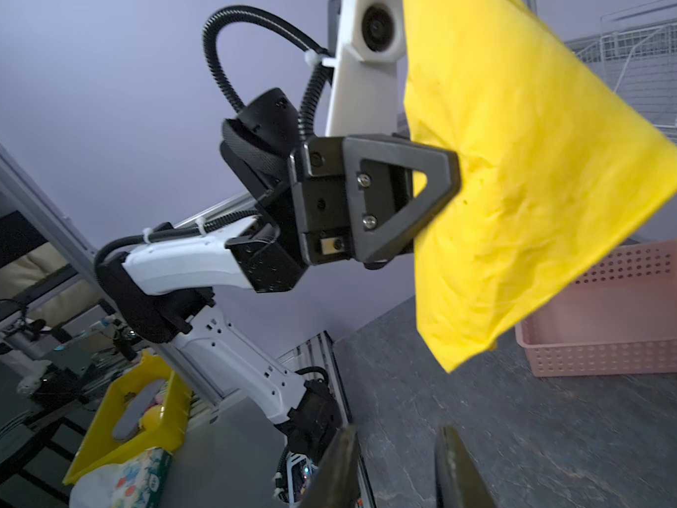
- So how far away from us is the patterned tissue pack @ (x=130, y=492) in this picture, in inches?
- 27.2 inches
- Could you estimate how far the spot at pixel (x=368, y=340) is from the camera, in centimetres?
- 80.0 centimetres
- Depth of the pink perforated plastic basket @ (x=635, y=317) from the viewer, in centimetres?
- 50.6 centimetres
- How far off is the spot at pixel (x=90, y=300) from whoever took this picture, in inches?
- 32.8 inches
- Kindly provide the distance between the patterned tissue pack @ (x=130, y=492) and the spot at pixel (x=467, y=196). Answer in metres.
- 0.830 metres
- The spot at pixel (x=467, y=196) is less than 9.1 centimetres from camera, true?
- no
